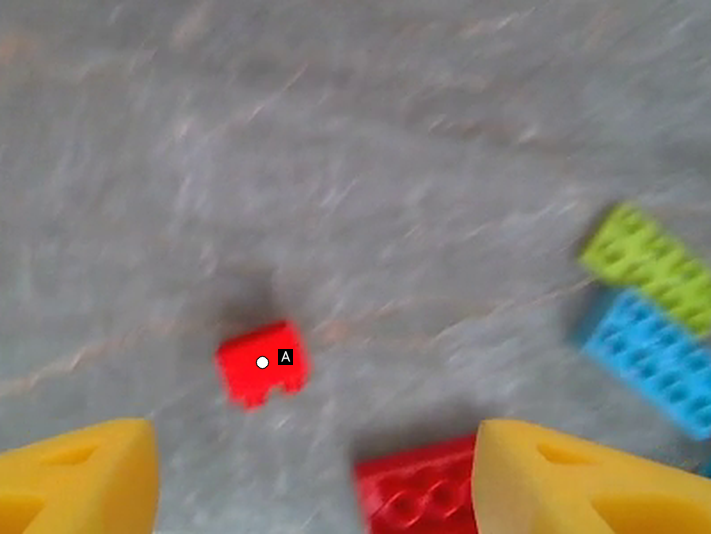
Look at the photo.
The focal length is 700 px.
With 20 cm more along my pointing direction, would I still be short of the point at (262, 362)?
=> No
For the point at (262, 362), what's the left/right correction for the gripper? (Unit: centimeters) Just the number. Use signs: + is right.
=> -2.0
